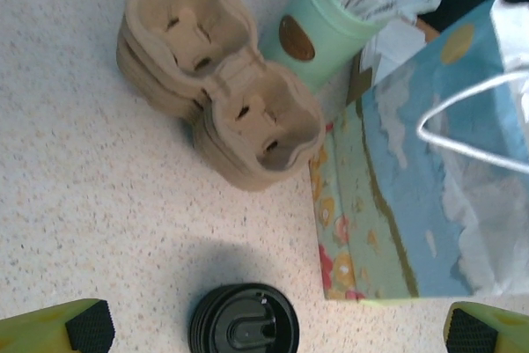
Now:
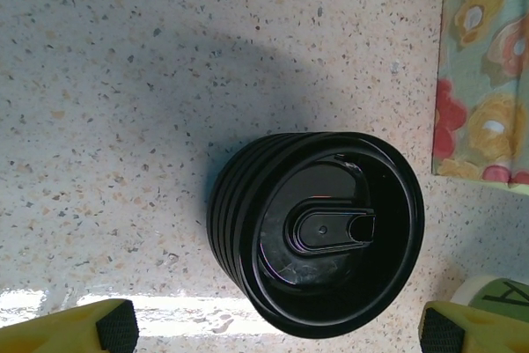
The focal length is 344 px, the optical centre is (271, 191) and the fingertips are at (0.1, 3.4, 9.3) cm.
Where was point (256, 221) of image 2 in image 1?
[210, 327]
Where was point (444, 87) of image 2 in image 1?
[321, 248]
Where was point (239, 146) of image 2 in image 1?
[205, 293]
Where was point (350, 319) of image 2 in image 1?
out of view
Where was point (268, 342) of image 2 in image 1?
out of view
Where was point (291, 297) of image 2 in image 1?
out of view
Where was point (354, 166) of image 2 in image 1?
[261, 298]
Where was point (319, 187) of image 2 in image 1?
[244, 311]
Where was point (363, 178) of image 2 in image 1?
[267, 304]
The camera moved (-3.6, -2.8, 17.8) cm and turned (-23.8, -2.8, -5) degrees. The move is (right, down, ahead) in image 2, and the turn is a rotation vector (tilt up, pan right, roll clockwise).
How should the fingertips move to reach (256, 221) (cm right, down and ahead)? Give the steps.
In image 1: (210, 327)
Lens distortion: small
Corrected for the turn = (210, 327) rotated by (23.8, 2.8, 5) degrees = (226, 173)
Shift in y = 173 − 221 = -48 px
Pixels from centre = 173 − 191 = -18 px
Depth = (focal length × move down − pixels from centre × move ahead) ÷ shift = (344 × (-2.8) − (-18) × 17.8) ÷ (-48) = (-963.2 − (-320.4)) ÷ (-48) = -642.8 ÷ (-48) = 13.4 cm
Right of the camera = (x − centre x) × depth ÷ focal length = (256 − 271) × 13.4 ÷ 344 = -0.6 cm
Down from the camera = (y − centre y) × depth ÷ focal length = (221 − 191) × 13.4 ÷ 344 = 1.2 cm
From the fingertips = (right, down, depth) − fingertips = (-0.6, 1.2, 13.4) − (0.1, 3.4, 9.3) = (-0.7, -2.2, 4.1) cm
Would closing now pinch that exact spot? no
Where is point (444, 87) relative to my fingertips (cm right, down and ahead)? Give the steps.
In image 1: (321, 248)
Lens distortion: small
Corrected for the turn = (321, 248) rotated by (23.8, 2.8, 5) degrees = (341, 108)
Shift in x = 341 − 444 = -103 px
Pixels from centre = 341 − 271 = 70 px
Depth = (focal length × move right − pixels from centre × move ahead) ÷ shift = (344 × (-3.6) − 70 × 17.8) ÷ (-103) = (-1238.4 − 1246) ÷ (-103) = -2484.4 ÷ (-103) = 24.1 cm
Right of the camera ≈ 12.3 cm
Down from the camera ≈ -7.4 cm
From the fingertips = (right, down, depth) − fingertips = (12.3, -7.4, 24.1) − (0.1, 3.4, 9.3) = (12.2, -10.8, 14.8) cm
Would closing now pinch that exact spot? no
